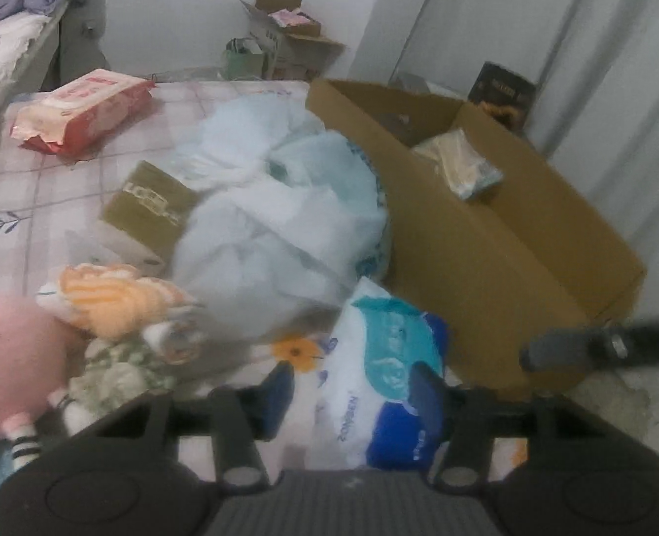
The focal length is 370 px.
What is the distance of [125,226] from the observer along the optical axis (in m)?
0.200

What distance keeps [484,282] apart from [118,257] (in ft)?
0.802

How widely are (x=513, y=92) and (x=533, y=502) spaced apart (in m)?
1.273

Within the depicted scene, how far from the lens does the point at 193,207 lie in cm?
24.7

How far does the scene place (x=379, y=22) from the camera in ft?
4.542

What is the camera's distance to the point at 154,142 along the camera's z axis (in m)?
0.391

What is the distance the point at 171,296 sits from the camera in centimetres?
17.9

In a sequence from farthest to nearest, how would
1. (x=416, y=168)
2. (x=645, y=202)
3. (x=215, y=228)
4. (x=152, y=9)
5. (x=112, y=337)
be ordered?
(x=152, y=9) > (x=645, y=202) > (x=416, y=168) > (x=215, y=228) > (x=112, y=337)

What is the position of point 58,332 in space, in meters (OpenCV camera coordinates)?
(-0.166, 0.037, 0.178)

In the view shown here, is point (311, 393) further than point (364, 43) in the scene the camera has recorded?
No

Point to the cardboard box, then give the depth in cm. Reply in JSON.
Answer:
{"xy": [497, 253], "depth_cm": 23.0}

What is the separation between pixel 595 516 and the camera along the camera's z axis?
3.7 cm

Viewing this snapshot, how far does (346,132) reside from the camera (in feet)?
1.063

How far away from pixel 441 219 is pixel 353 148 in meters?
0.086

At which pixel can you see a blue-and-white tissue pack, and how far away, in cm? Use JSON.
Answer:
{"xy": [388, 381], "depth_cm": 14.2}

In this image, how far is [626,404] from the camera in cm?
94.2

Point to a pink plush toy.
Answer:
[1, 367]

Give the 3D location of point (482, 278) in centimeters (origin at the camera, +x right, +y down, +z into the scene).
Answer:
(10.8, 0.7, 24.5)

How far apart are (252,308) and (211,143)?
0.130 m

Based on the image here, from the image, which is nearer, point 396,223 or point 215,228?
point 215,228
